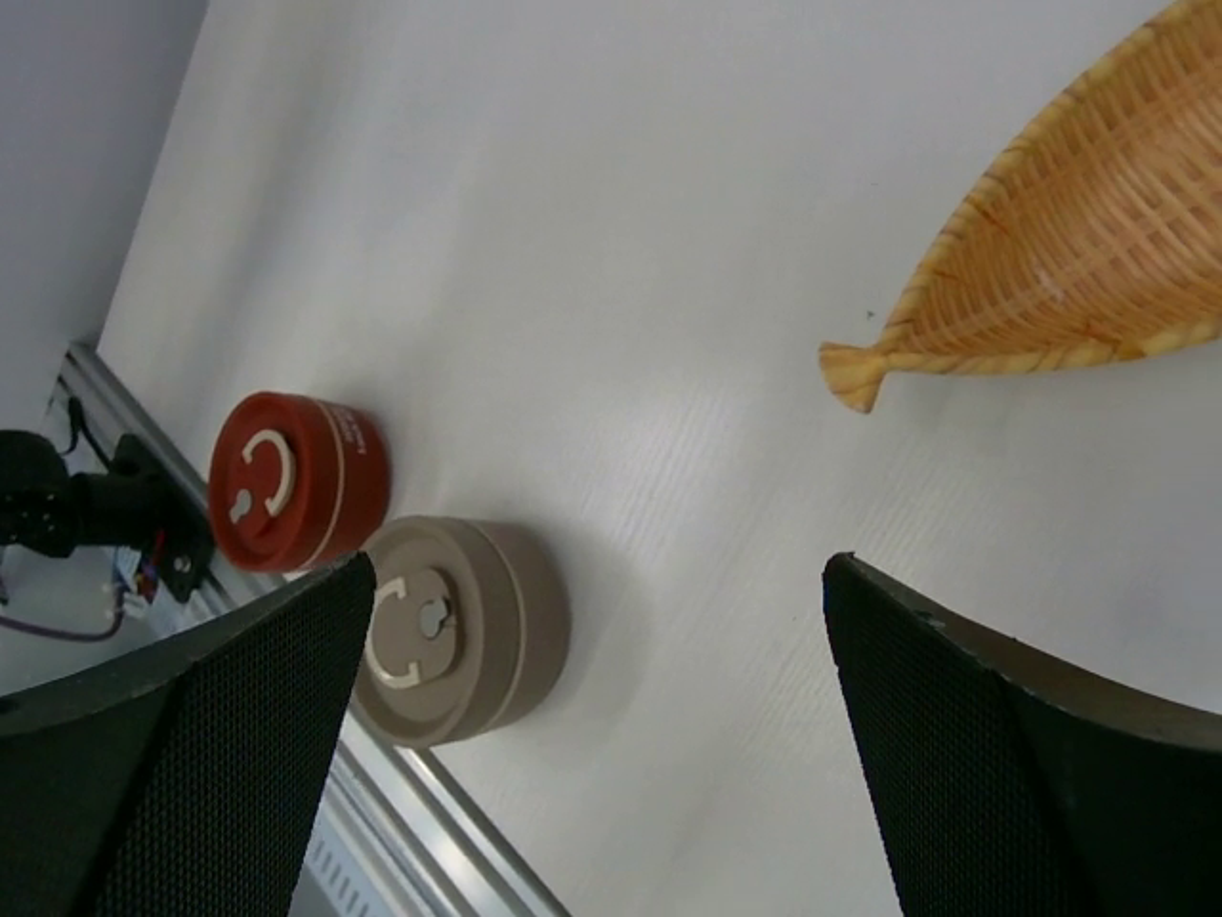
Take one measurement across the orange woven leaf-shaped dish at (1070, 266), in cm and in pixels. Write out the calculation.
Real size ~ 8.8 cm
Edges: (994, 164), (1177, 348)
Apparent size = sqrt((1177 - 994)**2 + (348 - 164)**2) = 260 px
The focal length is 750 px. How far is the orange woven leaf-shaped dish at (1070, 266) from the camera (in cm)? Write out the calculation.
Depth = focal length * real size / apparent size = 750 * 8.8 / 260 = 25.4 cm
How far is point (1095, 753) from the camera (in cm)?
6.6
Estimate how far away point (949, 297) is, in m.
0.273
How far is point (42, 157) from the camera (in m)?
0.734
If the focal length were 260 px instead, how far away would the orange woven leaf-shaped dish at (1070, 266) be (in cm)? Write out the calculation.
Depth = focal length * real size / apparent size = 260 * 8.8 / 260 = 8.8 cm
